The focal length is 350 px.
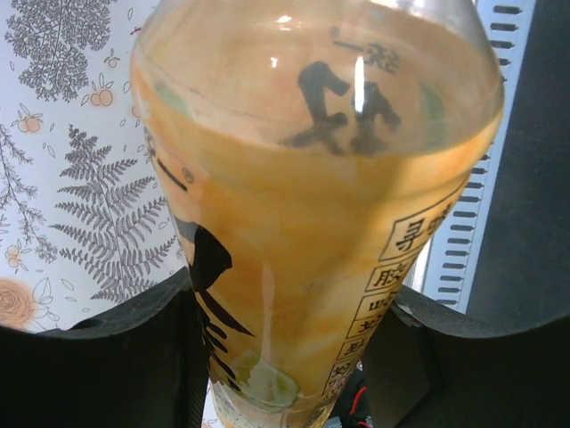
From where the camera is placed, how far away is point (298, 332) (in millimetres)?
76

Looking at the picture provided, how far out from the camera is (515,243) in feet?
0.911

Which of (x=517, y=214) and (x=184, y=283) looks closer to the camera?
(x=184, y=283)

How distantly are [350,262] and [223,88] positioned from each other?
0.036 metres

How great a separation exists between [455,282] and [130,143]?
0.919 feet

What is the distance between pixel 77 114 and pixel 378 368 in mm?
265

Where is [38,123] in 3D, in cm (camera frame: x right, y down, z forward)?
(-18.0, -6.8, 25.6)

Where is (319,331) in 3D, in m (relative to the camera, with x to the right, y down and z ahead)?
(0.008, 0.026, 0.077)

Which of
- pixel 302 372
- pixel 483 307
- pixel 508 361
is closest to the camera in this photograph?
pixel 508 361

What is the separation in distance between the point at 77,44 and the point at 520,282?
38.6 centimetres

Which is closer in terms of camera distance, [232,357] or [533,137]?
[232,357]

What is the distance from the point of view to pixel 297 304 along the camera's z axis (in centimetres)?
6.9

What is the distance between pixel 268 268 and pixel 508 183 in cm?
27.1

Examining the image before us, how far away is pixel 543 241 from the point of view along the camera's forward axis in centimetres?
27.7

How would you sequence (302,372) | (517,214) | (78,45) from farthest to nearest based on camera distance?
1. (517,214)
2. (78,45)
3. (302,372)

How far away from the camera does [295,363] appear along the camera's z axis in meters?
0.084

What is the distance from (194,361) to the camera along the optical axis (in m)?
0.102

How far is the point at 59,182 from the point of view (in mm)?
267

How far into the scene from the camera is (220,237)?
62 millimetres

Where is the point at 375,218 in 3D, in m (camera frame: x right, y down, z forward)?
(0.016, 0.001, 0.058)

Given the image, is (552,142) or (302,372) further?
(552,142)

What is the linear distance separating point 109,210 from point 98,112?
0.243ft

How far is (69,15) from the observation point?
0.238m
